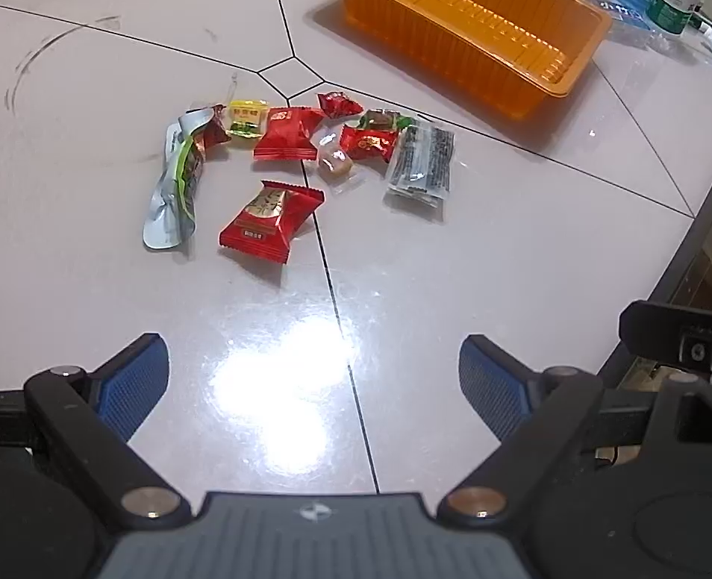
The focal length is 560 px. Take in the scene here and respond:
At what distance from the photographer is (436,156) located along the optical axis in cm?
43.0

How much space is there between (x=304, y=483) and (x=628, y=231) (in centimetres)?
35.2

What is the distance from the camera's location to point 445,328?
1.265 feet

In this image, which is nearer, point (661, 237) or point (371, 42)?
point (661, 237)

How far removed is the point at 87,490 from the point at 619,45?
0.769 meters

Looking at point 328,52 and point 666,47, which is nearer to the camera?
point 328,52

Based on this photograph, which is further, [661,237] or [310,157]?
[661,237]

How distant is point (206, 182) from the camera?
408 millimetres

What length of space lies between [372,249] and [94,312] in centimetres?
20.0

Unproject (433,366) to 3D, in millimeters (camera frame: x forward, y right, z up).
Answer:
(370, 52, -52)

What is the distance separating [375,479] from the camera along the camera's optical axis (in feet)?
1.075

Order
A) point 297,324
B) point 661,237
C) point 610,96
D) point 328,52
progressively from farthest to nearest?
1. point 610,96
2. point 328,52
3. point 661,237
4. point 297,324

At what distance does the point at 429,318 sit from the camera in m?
0.386

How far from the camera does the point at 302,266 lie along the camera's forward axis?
38.9 cm

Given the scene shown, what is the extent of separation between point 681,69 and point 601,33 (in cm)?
23.6

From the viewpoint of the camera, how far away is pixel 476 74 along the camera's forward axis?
0.490 metres

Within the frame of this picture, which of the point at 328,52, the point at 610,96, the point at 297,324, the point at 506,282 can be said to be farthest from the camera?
the point at 610,96

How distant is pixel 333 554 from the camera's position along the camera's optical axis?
0.057m

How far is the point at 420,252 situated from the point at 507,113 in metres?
0.197

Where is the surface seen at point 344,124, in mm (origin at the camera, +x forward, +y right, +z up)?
(462, -9, 141)

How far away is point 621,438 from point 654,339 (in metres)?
0.097

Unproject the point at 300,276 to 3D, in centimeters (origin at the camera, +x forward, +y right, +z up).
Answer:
(38.5, -3.8, 0.9)

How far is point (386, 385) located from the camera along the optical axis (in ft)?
1.174
